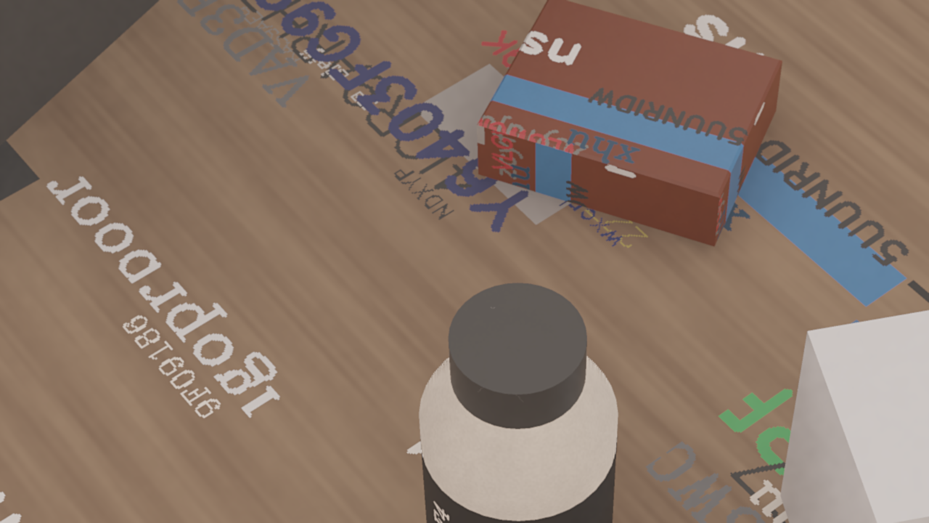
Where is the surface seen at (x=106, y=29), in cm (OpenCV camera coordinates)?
(-10.8, -7.0, 65.1)

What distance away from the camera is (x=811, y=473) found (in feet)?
1.687

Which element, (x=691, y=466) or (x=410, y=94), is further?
(x=410, y=94)

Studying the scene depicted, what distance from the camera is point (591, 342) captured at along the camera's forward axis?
0.582m

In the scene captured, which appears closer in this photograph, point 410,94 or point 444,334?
point 444,334

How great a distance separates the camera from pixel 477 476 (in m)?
0.475

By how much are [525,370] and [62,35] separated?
234 mm

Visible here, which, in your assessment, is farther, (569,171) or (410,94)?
(410,94)

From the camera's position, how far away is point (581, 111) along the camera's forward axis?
0.604 m

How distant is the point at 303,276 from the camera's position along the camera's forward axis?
59.8cm

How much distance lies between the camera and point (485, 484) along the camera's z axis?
18.71 inches

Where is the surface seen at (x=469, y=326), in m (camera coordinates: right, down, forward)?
(0.001, 0.014, 0.469)

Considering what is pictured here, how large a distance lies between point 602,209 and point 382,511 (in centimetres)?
11.4

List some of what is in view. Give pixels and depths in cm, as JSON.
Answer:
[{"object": "bottle", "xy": [518, 415], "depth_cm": 46.3}]

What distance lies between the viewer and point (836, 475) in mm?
491

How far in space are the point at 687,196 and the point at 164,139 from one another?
15.5 centimetres

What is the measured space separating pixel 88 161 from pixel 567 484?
0.215 metres

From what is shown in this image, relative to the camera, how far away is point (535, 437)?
0.469 metres
